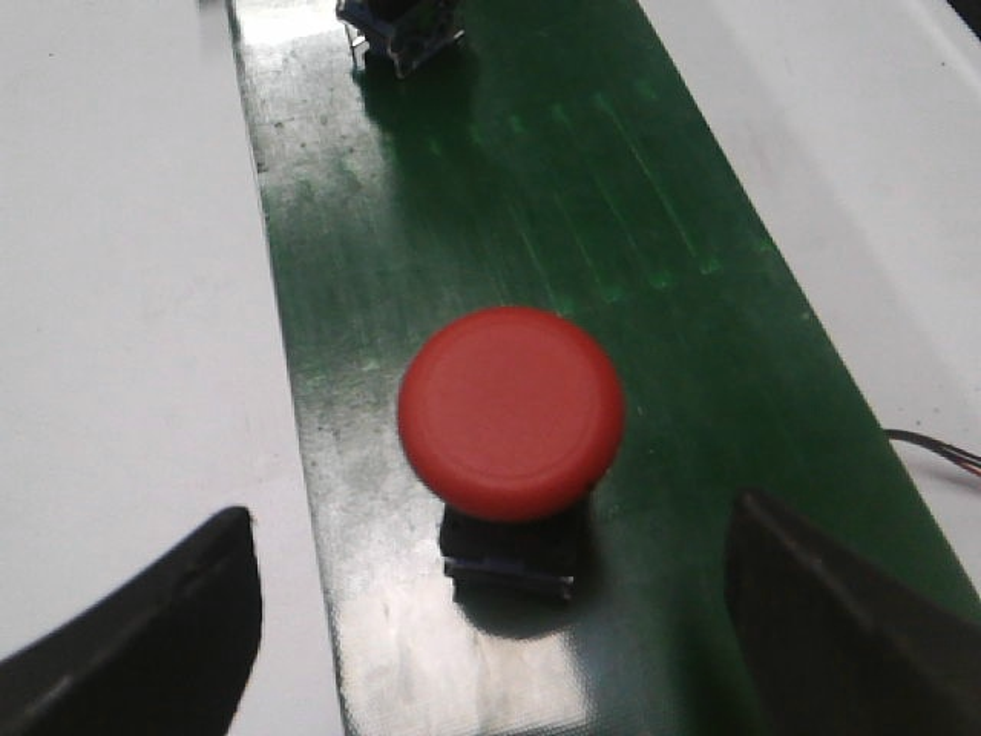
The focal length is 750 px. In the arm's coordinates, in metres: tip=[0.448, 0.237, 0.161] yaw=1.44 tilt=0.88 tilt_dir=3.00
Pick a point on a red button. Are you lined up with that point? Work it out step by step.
Red button: at (509, 397)
Spot straight below the gripper: (502, 636)
Gap right in the image ≈ 0.001 m
Gap up in the image ≈ 0.027 m
Image right, in the arm's axes = (cos(yaw), sin(yaw)) = (cos(1.44), sin(1.44)) = (0.130, 0.991)
Image up, in the arm's axes = (-sin(yaw), cos(yaw)) = (-0.991, 0.130)
Move = gap right · image right + gap up · image up = 0.001 · (0.130, 0.991) + 0.027 · (-0.991, 0.130) = (-0.027, 0.005) m
Goal = tip + move = (0.448, 0.237) + (-0.027, 0.005) = (0.421, 0.242) m
Length of the move = √((-0.027)² + 0.005²) = 0.027 m
Lined up (within 0.02 m)? 0.027 ≥ 0.02, so no
